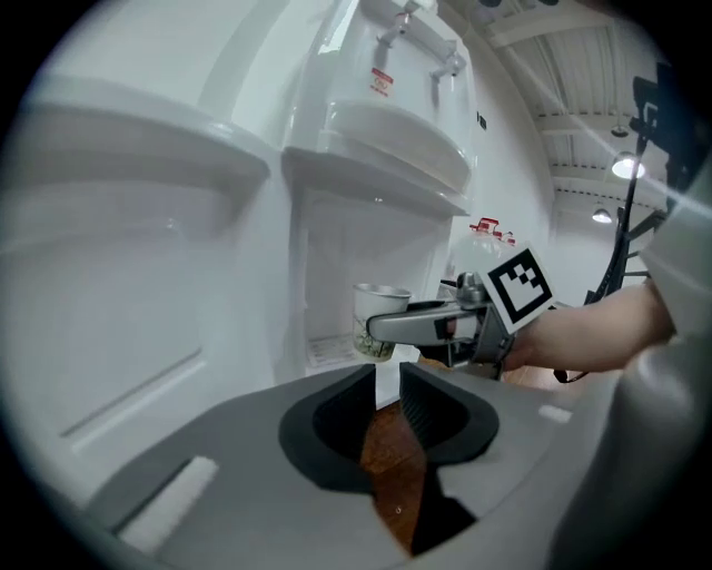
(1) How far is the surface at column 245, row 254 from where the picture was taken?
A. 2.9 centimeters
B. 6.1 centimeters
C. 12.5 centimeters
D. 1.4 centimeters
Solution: C.
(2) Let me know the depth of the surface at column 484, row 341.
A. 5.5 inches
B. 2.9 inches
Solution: A.
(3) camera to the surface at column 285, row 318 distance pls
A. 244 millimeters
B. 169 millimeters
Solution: B.
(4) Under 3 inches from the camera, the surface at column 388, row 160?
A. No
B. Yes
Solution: A.
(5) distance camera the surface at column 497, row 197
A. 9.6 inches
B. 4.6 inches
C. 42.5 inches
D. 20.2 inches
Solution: C.
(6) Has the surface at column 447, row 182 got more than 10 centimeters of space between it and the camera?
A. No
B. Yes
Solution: B.
